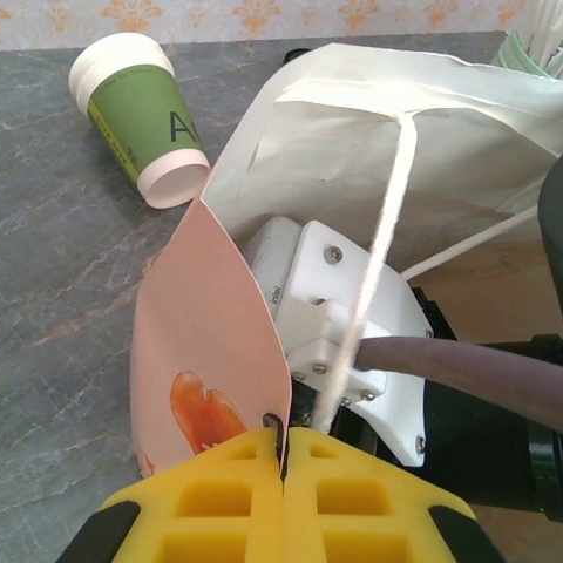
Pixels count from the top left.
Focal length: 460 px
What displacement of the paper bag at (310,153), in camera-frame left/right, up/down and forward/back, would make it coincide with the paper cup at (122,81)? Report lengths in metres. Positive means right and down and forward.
[-0.133, -0.124, 0.235]

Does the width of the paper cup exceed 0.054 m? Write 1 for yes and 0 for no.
1

